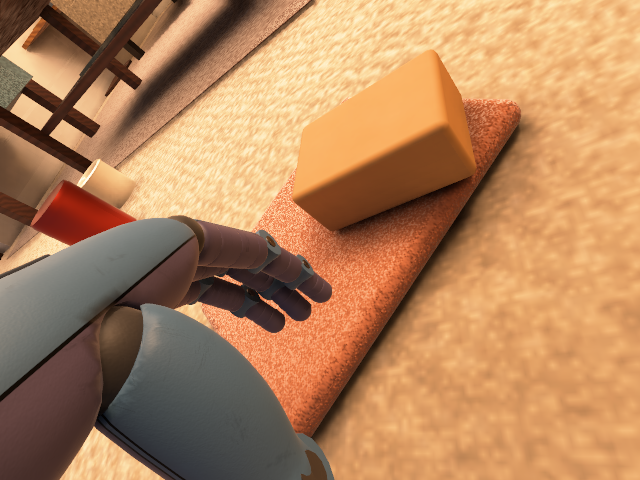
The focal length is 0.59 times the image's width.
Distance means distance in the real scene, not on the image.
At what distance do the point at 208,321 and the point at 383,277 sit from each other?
0.250m

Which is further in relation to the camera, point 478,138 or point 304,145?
point 304,145

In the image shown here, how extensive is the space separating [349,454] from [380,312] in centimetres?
9.5

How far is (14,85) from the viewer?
1.791 metres

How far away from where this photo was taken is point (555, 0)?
337 mm

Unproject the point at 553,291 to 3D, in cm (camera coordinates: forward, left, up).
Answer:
(22.2, -13.4, -3.0)

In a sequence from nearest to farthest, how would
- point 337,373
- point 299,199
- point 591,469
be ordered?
point 591,469
point 337,373
point 299,199

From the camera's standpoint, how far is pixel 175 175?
0.799 m

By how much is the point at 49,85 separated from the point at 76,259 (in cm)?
309.8

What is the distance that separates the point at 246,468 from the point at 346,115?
0.900 feet

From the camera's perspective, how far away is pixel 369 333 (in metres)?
0.270

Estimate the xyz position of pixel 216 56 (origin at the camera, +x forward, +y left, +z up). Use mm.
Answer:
(1068, 286, 507)

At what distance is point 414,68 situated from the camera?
0.281 m

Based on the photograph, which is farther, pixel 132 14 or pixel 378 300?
pixel 132 14

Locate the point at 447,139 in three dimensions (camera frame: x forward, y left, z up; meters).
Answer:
(0.242, -0.080, 0.063)

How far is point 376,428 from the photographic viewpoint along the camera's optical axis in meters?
0.251

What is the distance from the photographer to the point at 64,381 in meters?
0.065

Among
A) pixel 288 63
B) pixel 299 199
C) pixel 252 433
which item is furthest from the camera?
pixel 288 63

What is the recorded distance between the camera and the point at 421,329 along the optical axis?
0.265 m

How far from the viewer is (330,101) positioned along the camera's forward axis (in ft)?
1.694

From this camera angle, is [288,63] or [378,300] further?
[288,63]

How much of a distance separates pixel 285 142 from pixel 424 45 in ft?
0.704

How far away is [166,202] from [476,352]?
2.181 ft
